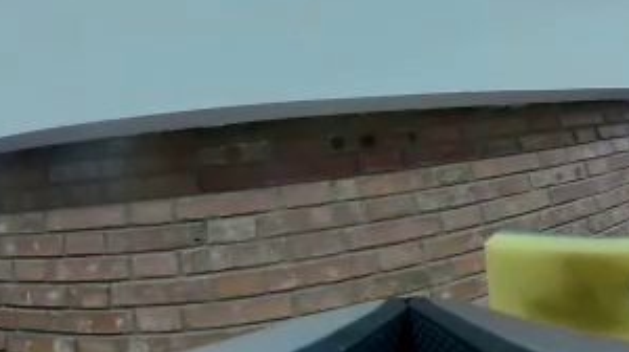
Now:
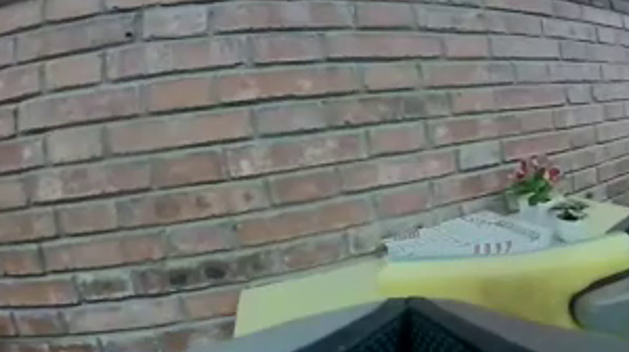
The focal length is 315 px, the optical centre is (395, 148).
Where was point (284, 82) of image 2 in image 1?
[315, 272]
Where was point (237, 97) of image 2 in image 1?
[281, 286]
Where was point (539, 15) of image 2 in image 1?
[527, 172]
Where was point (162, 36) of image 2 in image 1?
[222, 241]
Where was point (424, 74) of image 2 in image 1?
[427, 250]
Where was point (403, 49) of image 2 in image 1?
[407, 233]
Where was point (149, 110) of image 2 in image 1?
[216, 297]
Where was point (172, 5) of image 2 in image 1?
[228, 217]
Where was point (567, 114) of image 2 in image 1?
hidden
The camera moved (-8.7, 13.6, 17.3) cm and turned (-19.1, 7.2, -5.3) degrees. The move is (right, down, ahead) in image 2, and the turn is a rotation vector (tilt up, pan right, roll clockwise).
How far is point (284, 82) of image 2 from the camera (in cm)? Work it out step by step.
In image 1: (315, 272)
Lens distortion: too large to triangulate
Estimated depth ≈ 49.7 cm
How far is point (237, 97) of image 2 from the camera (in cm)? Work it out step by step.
In image 1: (281, 286)
Lens distortion: too large to triangulate
Estimated depth ≈ 47.0 cm
